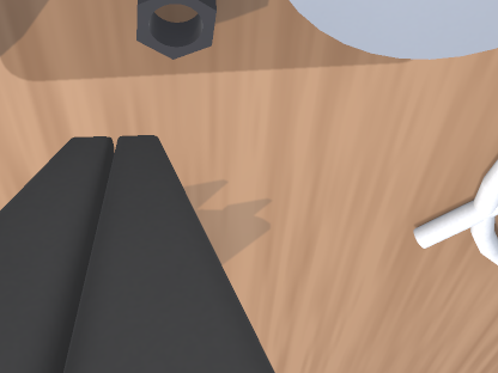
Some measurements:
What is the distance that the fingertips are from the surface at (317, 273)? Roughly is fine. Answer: I estimate 10 cm.
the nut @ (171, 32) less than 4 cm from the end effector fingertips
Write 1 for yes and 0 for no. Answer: 1
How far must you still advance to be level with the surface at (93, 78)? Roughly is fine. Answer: 3 cm in the pointing direction.
